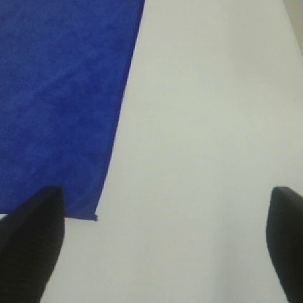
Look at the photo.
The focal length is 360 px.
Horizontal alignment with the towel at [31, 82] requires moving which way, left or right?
left
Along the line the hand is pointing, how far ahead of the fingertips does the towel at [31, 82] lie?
approximately 312 millimeters
